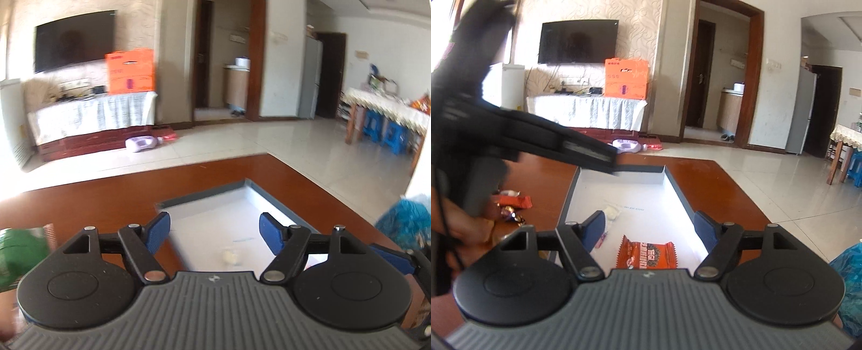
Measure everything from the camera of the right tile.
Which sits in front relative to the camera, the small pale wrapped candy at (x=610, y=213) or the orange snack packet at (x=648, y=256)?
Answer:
The orange snack packet
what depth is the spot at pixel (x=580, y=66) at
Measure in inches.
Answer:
Approx. 80.4 in
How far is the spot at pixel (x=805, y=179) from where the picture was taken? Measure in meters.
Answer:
Approx. 1.817 m
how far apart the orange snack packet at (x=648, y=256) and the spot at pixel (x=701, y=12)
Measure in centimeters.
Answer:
Approx. 416.6 cm
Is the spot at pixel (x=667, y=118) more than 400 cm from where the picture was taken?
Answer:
No
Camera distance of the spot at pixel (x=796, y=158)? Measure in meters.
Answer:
Approx. 2.665 m
